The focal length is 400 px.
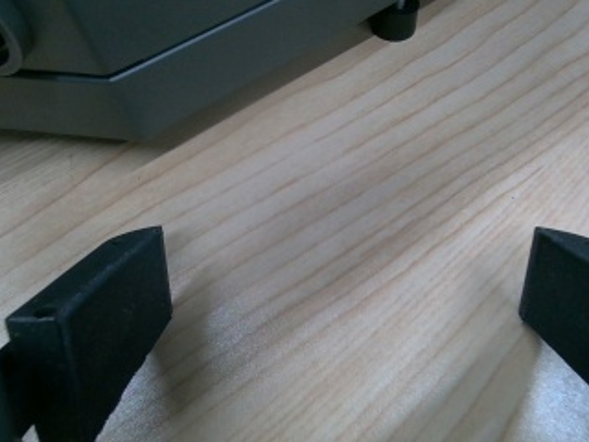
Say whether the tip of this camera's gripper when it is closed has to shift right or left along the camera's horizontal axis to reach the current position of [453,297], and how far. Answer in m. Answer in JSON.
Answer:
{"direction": "right", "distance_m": 0.038}

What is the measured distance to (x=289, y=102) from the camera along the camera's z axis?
0.569 ft

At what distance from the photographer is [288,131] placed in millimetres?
163

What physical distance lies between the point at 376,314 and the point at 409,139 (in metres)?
0.077

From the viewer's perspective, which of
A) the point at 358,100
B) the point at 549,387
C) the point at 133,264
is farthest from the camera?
the point at 358,100

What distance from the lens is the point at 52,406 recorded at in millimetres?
62

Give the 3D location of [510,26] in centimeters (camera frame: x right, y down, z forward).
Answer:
(11.6, -10.4, 21.0)

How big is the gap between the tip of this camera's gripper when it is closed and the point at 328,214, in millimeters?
29

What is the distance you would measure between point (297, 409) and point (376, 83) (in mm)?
140

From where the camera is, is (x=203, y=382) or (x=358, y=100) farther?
(x=358, y=100)

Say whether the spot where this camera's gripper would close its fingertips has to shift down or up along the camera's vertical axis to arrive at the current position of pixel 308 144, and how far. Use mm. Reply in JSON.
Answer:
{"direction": "up", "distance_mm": 38}

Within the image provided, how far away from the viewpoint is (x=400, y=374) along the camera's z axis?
0.366 feet

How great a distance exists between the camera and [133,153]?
156 mm

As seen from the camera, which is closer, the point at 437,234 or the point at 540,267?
the point at 540,267

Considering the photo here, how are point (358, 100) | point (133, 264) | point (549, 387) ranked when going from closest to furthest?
point (133, 264) → point (549, 387) → point (358, 100)

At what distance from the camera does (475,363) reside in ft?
0.370

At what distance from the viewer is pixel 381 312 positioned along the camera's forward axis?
121 mm

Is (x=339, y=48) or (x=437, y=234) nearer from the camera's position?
(x=437, y=234)

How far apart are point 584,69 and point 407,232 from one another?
5.54 inches

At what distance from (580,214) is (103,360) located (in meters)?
0.156

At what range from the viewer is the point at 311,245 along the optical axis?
0.439 ft

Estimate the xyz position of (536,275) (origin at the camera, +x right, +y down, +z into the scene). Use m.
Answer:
(0.057, 0.013, 0.093)

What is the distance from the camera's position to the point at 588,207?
142 mm

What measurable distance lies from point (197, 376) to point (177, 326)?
0.015m

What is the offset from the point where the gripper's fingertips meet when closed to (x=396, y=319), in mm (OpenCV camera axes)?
(19, 22, 7)

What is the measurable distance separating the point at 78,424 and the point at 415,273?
99 millimetres

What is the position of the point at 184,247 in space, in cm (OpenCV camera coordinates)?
(-3.5, 0.9, 13.0)
